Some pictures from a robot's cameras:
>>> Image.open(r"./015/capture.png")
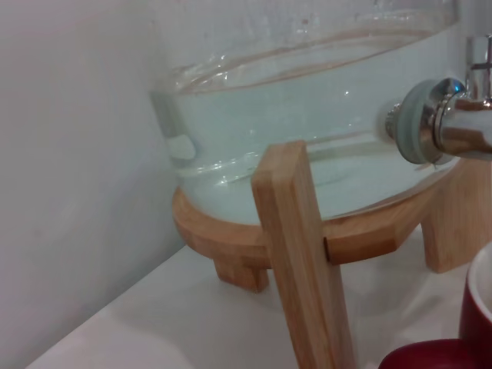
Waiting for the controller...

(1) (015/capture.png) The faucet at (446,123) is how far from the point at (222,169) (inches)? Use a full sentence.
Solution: The 3D distance between the point at (222,169) and the faucet at (446,123) comes to 4 inches.
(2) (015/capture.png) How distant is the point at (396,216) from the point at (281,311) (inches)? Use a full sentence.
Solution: The real-world distance between the point at (281,311) and the point at (396,216) is approximately 6 inches.
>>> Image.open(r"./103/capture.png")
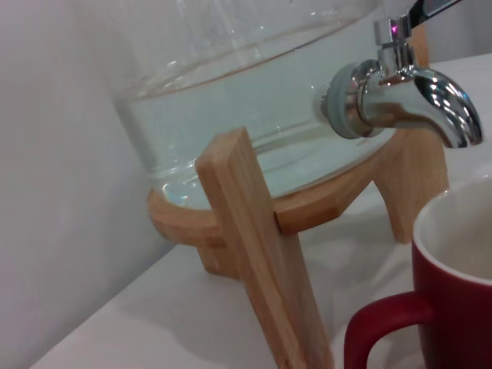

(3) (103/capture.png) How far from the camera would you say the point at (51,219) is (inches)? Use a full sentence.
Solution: The distance between the camera and the point at (51,219) comes out to 14 inches.
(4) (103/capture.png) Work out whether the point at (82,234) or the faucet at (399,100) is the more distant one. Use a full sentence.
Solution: Of the point at (82,234) and the faucet at (399,100), the camera is farther from the point at (82,234).
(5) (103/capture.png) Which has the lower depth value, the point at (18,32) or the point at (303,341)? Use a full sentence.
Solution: In the depth comparison of the point at (18,32) and the point at (303,341), the closer one is the point at (303,341).
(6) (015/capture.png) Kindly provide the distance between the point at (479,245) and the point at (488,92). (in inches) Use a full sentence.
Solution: The estimated distance from the point at (488,92) to the point at (479,245) is 6 inches.
